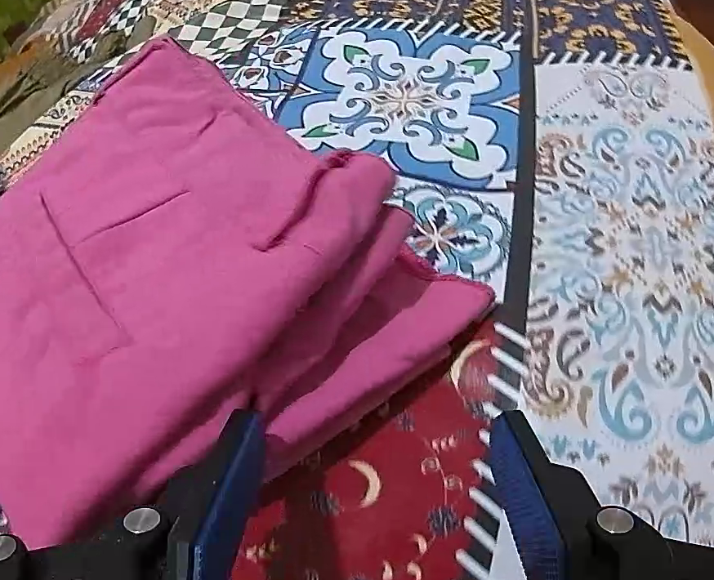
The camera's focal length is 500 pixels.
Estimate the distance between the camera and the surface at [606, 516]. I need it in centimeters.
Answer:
Approximately 7.2 cm
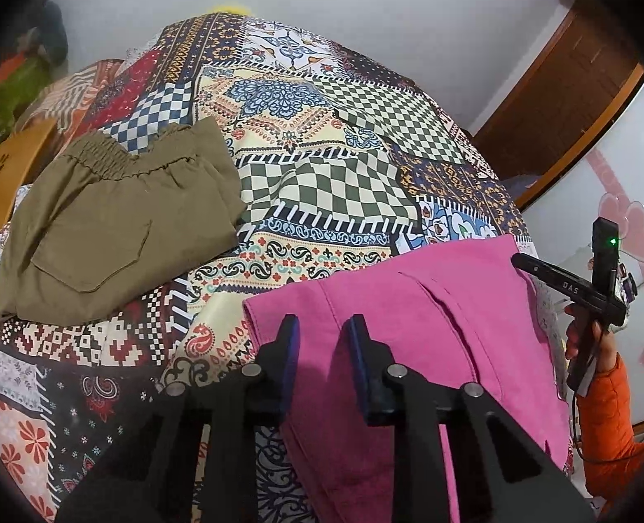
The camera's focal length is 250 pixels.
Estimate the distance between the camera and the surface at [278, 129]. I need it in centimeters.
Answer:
Approximately 23.6 cm
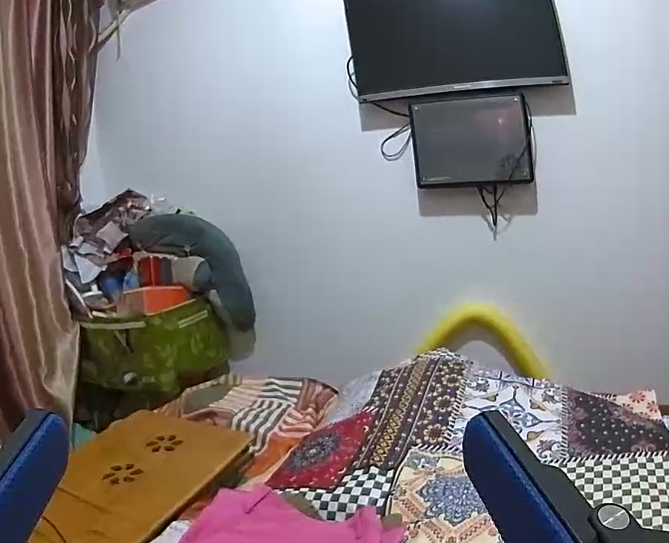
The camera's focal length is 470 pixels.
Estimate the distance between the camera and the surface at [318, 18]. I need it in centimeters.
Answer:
Approximately 161.2 cm
